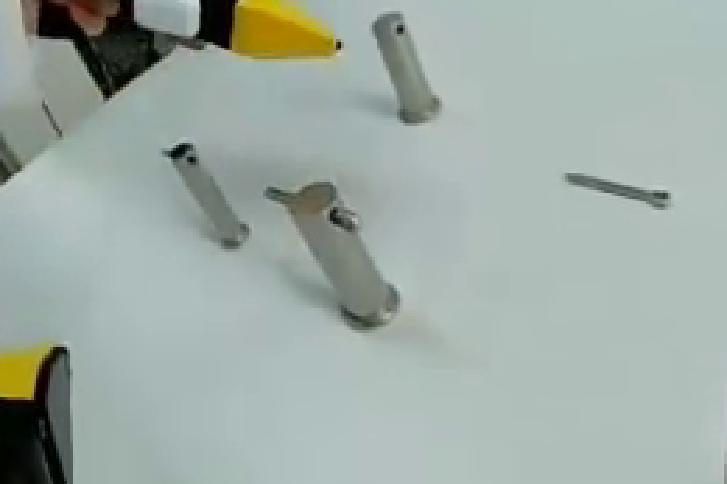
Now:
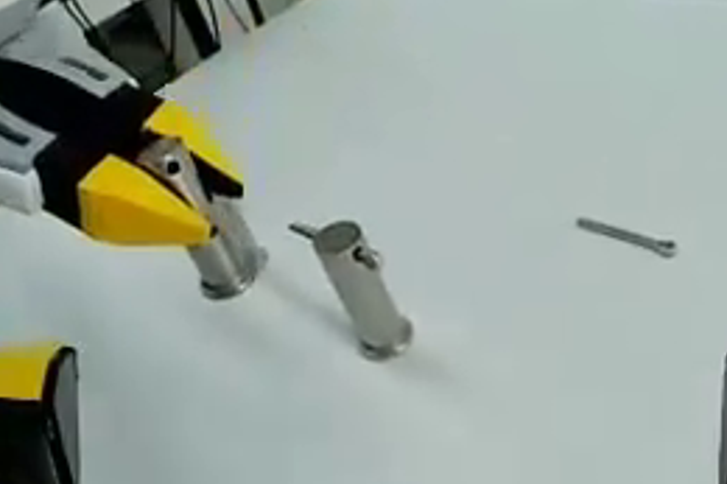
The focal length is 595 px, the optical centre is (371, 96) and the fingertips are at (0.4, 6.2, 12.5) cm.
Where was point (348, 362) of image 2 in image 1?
[333, 332]
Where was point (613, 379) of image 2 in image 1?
[610, 341]
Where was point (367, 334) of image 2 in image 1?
[350, 302]
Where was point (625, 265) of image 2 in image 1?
[618, 220]
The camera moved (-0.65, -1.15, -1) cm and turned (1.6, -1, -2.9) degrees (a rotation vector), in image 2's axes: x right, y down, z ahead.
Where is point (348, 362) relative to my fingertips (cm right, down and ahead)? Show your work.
In image 1: (333, 332)
Lens distortion: too large to triangulate
Estimated depth ~ 24.2 cm
Right of the camera ~ -1.0 cm
Down from the camera ~ 11.6 cm
Offset = (right, down, depth) - fingertips = (-1.0, 11.6, 24.2) - (0.4, 6.2, 12.5) = (-1.4, 5.4, 11.7) cm
Would the fingertips close on that exact spot? no
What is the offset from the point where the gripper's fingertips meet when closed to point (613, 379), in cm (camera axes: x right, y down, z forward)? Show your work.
In image 1: (610, 341)
Lens distortion: too large to triangulate
Estimated depth ~ 19.2 cm
Right of the camera ~ 9.1 cm
Down from the camera ~ 10.6 cm
Offset = (right, down, depth) - fingertips = (9.1, 10.6, 19.2) - (0.4, 6.2, 12.5) = (8.7, 4.4, 6.7) cm
Would the fingertips close on that exact spot? no
